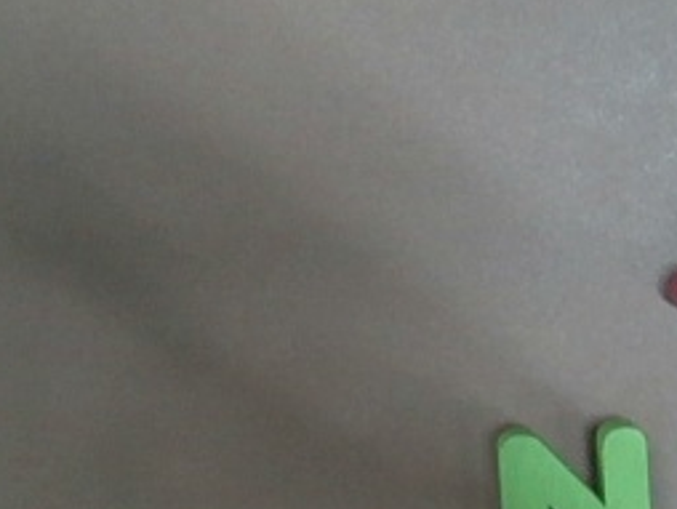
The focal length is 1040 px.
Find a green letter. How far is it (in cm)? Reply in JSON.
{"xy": [542, 489], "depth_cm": 20.4}
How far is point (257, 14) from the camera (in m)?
0.20
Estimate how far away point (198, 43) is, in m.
0.20
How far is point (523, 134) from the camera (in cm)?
20.3
